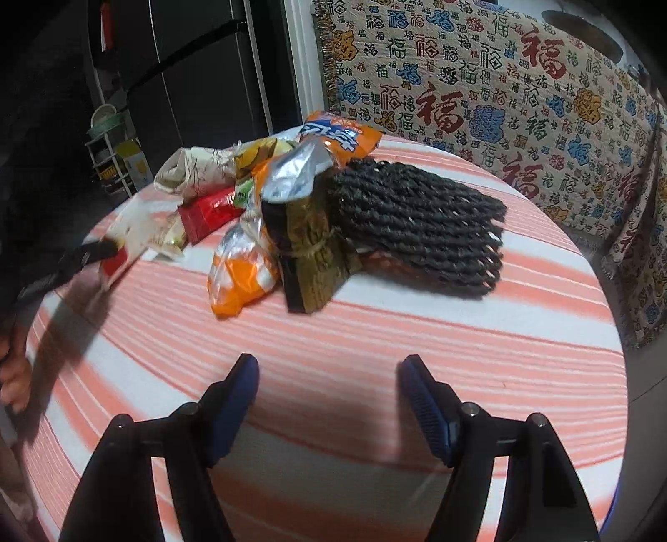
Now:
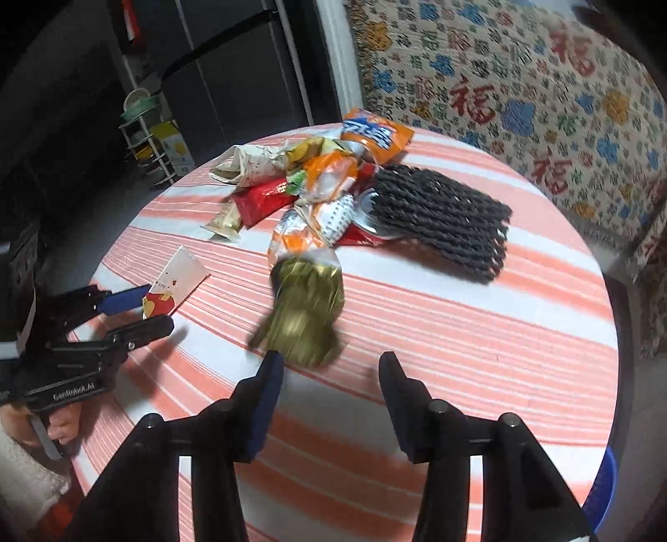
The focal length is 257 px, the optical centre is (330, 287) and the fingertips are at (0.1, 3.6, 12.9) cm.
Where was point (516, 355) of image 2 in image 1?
[522, 376]
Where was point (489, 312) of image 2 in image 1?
[487, 329]
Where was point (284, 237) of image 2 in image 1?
[227, 261]
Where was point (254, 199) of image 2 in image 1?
[200, 212]
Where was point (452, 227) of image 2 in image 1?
[436, 237]
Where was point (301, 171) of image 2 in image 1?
[249, 179]
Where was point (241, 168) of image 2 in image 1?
[186, 174]
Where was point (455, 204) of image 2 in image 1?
[438, 207]
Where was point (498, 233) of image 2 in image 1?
[492, 237]
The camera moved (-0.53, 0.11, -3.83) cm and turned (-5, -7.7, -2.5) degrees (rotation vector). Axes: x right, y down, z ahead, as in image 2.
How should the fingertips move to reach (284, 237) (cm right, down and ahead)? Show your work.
Match in image 1: (227, 261)
Lens distortion: too large to triangulate
Depth ≈ 18.5 cm
Right of the camera = (x − centre x) × depth ÷ focal length = (284 − 330) × 18.5 ÷ 257 = -3.3 cm
Down from the camera = (y − centre y) × depth ÷ focal length = (237 − 287) × 18.5 ÷ 257 = -3.6 cm
From the fingertips = (right, down, depth) − fingertips = (-3.3, -3.6, 18.5) − (0.1, 3.6, 12.9) = (-3.4, -7.2, 5.6) cm
Would the fingertips close on that exact spot? no
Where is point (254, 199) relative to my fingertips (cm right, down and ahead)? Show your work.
Match in image 1: (200, 212)
Lens distortion: too large to triangulate
Depth ≈ 23.4 cm
Right of the camera ≈ -7.5 cm
Down from the camera ≈ -8.6 cm
From the fingertips = (right, down, depth) − fingertips = (-7.5, -8.6, 23.4) − (0.1, 3.6, 12.9) = (-7.6, -12.2, 10.5) cm
Would the fingertips close on that exact spot? no
